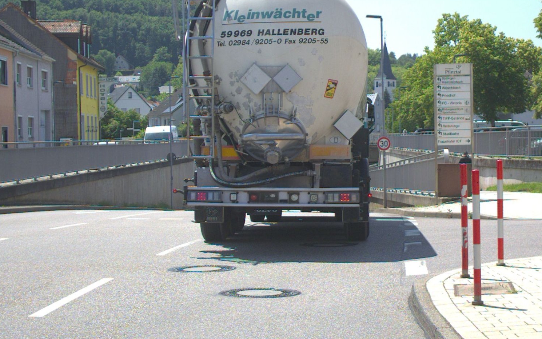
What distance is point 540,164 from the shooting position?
156 ft

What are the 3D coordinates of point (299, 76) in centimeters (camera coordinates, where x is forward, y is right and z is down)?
(1585, 36, -117)

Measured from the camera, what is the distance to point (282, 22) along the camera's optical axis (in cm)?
1598

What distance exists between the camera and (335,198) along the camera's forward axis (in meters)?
15.9

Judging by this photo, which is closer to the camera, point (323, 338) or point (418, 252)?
point (323, 338)

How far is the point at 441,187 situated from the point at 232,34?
2270 cm

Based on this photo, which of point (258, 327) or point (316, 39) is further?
point (316, 39)

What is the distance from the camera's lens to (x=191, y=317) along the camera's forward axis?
10.7 meters

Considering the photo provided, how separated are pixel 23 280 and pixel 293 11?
16.7ft

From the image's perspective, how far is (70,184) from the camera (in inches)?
1764

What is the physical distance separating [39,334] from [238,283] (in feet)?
12.6

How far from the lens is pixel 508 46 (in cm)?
6644

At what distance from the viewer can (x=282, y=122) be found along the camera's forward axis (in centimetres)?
1590

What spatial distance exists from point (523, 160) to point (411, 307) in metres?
38.8

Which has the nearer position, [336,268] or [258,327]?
[258,327]

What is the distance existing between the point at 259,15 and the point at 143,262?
3470 millimetres

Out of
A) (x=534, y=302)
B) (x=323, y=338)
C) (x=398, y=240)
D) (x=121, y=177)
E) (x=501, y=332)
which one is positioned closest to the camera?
(x=501, y=332)

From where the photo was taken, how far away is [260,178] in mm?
16154

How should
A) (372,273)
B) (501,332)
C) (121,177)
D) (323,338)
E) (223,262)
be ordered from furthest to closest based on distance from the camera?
(121,177), (223,262), (372,273), (323,338), (501,332)

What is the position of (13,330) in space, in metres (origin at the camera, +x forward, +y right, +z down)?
(9.88, -2.03, 1.26)

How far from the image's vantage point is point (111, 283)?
43.4 ft

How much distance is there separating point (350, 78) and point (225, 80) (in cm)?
163

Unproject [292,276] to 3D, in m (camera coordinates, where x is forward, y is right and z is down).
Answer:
(13.89, 0.24, 1.18)
